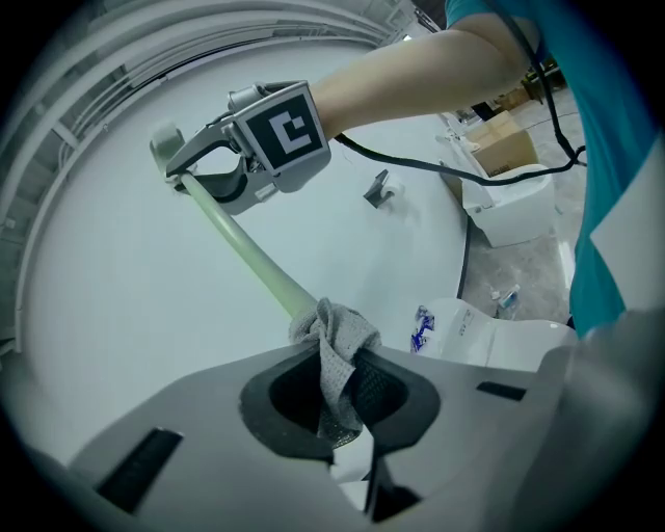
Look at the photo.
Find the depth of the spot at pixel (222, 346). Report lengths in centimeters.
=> 43.2 cm
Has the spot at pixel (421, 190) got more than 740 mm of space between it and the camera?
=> Yes
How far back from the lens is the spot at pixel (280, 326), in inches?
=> 20.4 in
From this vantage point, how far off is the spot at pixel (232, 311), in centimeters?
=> 46.2 cm
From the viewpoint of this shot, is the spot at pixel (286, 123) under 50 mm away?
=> No
